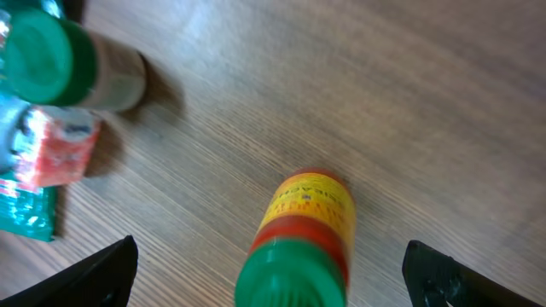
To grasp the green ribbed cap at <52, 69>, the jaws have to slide left.
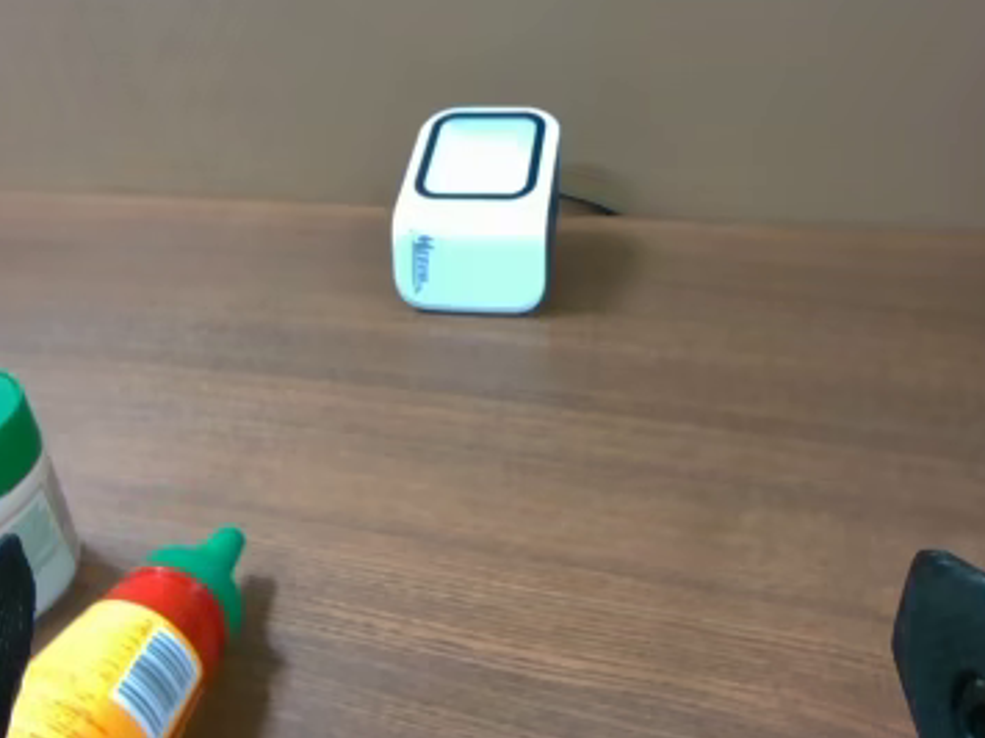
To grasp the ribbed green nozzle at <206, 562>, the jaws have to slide left.
